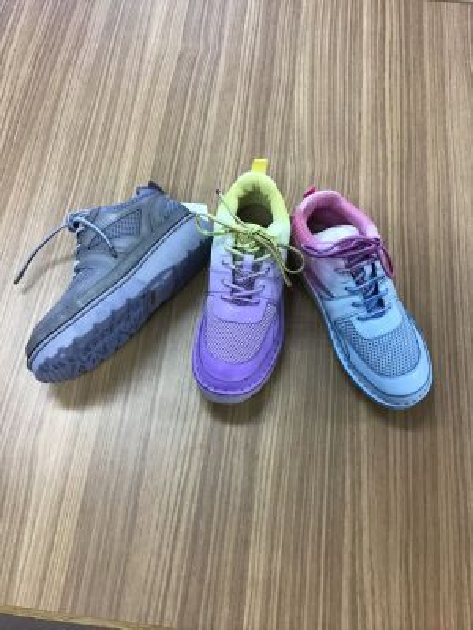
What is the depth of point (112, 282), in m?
0.629
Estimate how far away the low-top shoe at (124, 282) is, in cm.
67.9
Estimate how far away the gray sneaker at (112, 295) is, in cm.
67.9
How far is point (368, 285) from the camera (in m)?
0.616
